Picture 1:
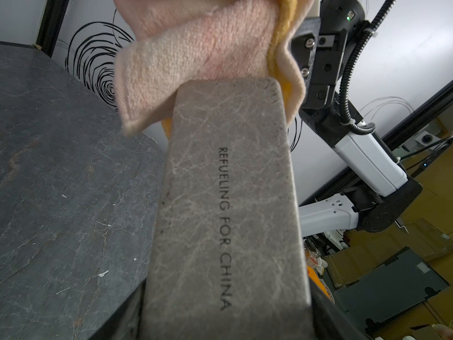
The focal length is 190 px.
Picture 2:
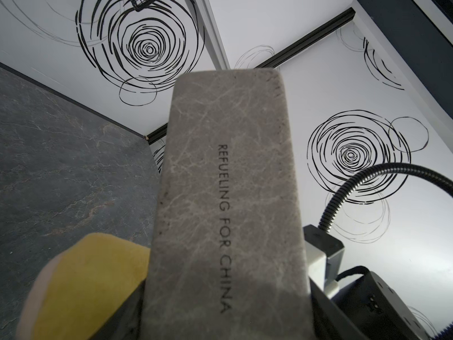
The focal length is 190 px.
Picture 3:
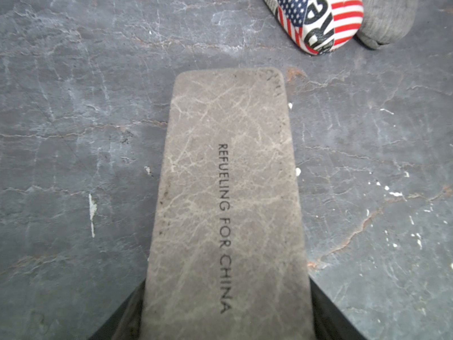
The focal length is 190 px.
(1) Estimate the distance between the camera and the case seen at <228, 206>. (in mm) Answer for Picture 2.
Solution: 84 millimetres
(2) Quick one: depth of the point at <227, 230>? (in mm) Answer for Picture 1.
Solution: 85 millimetres
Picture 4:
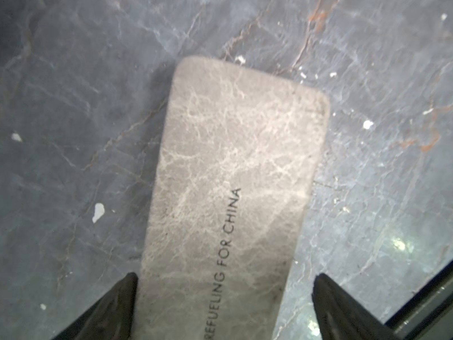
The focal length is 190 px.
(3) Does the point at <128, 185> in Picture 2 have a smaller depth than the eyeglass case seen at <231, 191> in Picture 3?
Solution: no
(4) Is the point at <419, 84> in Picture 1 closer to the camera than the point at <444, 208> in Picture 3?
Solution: no
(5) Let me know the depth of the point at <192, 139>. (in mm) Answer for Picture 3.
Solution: 101 millimetres
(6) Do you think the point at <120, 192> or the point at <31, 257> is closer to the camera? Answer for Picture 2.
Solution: the point at <31, 257>
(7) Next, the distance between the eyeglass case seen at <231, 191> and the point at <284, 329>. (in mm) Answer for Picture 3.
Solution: 52 millimetres
